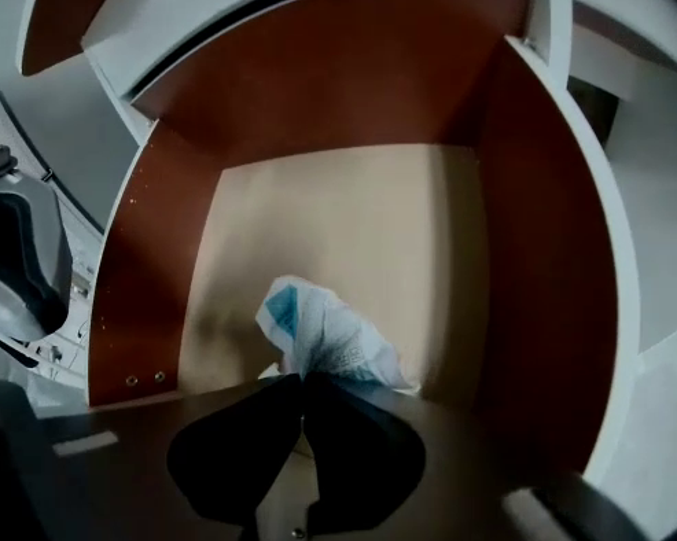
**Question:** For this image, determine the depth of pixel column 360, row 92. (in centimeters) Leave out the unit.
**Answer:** 13

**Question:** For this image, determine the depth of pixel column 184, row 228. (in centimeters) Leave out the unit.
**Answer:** 18

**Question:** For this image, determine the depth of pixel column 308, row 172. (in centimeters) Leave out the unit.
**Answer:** 19

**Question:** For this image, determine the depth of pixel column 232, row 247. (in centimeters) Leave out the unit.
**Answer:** 19

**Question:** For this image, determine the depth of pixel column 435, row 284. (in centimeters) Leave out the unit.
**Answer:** 15

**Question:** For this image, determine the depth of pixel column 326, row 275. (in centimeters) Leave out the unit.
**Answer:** 17

